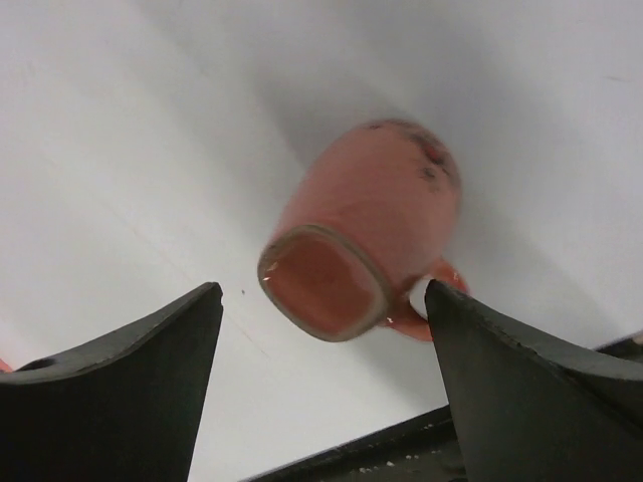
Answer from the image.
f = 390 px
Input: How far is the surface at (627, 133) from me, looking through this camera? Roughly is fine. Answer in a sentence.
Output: It's roughly 0.14 m from the lens.
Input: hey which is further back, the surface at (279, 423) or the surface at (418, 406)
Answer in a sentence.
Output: The surface at (279, 423) is more distant.
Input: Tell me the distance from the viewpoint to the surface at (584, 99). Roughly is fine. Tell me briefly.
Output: About 0.14 m.
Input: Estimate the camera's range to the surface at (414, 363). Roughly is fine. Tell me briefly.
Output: Approximately 0.25 m.
